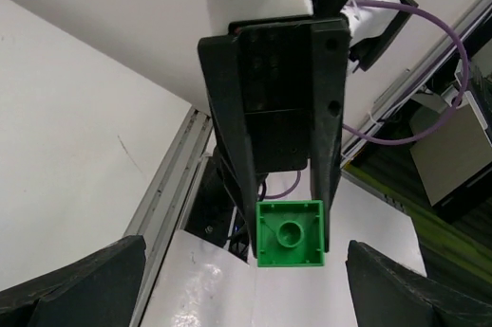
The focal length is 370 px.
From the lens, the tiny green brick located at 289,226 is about 18.5 centimeters away.
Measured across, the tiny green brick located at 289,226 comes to 3.3 centimeters.
